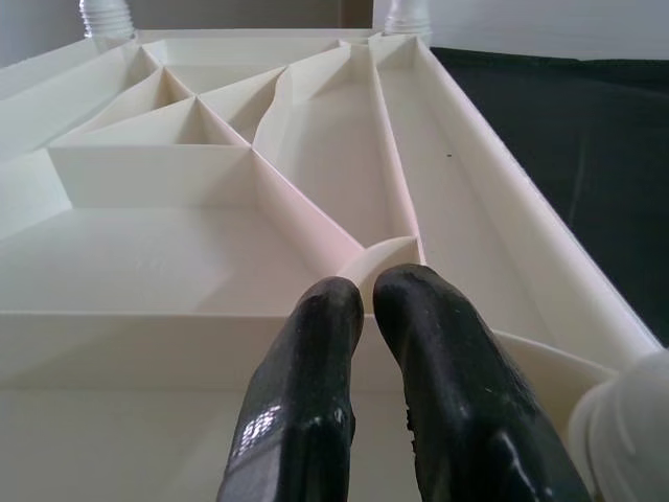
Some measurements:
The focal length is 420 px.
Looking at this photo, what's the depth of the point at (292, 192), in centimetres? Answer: 15.9 centimetres
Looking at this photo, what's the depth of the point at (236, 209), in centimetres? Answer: 18.2 centimetres
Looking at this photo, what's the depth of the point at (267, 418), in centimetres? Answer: 6.0 centimetres
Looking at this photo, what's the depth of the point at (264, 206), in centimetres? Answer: 17.8 centimetres
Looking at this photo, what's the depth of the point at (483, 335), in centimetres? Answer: 7.0 centimetres
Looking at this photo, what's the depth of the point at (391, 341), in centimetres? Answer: 8.6 centimetres
